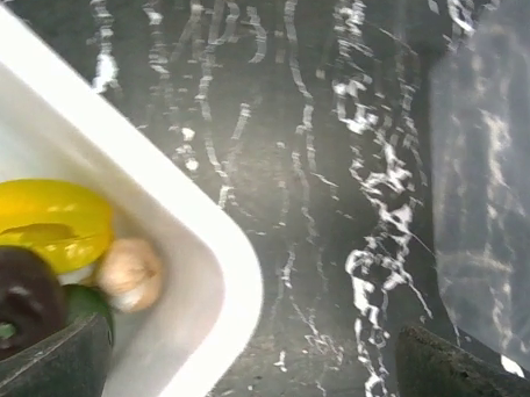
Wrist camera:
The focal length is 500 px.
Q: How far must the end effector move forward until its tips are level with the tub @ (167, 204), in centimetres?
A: 7.7
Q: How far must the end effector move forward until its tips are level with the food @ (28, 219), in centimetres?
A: 12.1
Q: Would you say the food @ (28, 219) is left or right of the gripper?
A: left
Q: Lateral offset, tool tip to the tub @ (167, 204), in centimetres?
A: left: 3.6
